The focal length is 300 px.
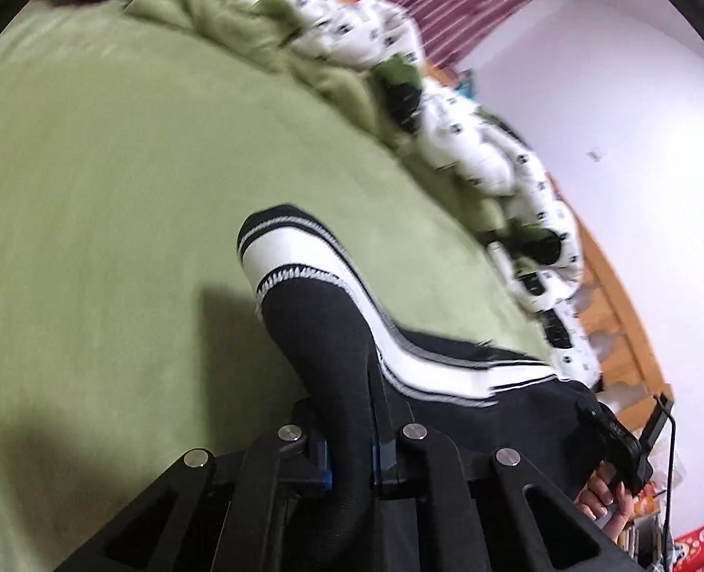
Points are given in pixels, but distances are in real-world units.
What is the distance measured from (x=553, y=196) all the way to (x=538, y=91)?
1.56 metres

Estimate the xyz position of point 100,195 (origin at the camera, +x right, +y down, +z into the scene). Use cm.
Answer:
(-17.6, -6.5, 15.1)

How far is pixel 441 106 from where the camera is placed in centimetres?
62.0

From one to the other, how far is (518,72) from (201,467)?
2.66 meters

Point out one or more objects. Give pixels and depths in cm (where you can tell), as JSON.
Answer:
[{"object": "black pants", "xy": [324, 338], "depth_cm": 10.9}, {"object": "green bed sheet", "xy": [82, 199]}]

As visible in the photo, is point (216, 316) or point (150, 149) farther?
point (150, 149)

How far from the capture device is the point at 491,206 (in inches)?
28.09

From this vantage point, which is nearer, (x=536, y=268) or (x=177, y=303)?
(x=177, y=303)

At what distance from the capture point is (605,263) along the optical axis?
100.5 centimetres

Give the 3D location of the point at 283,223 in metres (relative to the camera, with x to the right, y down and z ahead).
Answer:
(-0.031, -0.028, 0.133)

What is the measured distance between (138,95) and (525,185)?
79.9cm

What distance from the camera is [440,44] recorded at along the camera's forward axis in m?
1.76

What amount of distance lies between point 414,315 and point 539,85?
2236 mm

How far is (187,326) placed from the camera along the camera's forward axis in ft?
0.52

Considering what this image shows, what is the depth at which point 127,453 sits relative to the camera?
97 millimetres

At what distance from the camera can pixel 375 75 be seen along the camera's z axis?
57.6cm

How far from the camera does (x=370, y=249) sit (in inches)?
13.93

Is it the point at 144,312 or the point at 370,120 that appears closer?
the point at 144,312
